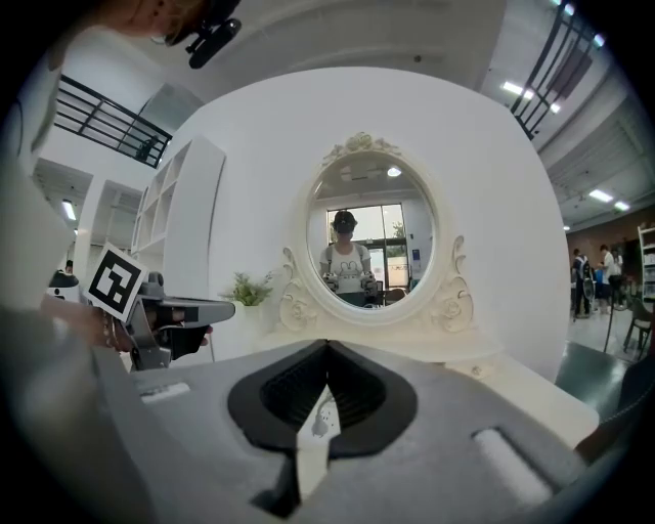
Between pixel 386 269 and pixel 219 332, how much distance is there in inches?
33.62

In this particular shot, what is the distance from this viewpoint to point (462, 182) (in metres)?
0.420

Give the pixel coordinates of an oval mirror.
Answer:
[363,239]

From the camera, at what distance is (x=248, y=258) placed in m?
0.633

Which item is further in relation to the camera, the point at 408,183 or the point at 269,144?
the point at 269,144

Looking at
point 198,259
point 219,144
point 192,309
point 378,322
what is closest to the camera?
point 192,309

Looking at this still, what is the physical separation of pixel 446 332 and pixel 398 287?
8.55 inches

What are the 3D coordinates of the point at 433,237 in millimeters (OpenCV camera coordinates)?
(346, -79, 459)

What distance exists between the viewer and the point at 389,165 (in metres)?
0.527

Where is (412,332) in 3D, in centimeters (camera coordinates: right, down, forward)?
(26.1, 22.2, 42.7)

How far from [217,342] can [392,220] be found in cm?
102.7

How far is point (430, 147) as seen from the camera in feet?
1.505

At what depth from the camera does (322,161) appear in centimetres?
55.1

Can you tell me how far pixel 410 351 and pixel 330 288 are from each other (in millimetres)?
321

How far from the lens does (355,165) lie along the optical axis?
0.562 m

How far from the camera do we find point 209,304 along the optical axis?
0.512ft

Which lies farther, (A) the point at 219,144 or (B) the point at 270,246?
(A) the point at 219,144

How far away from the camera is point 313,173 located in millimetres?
558
